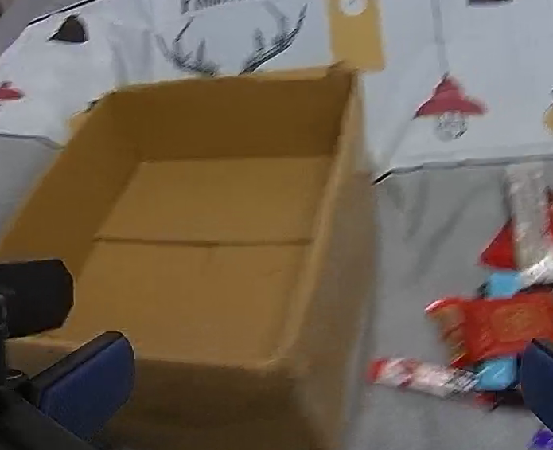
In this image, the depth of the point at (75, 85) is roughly 683 millimeters.
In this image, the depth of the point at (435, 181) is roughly 583 millimeters.
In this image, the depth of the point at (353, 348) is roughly 465 millimeters.
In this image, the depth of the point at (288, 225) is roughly 564 millimeters.
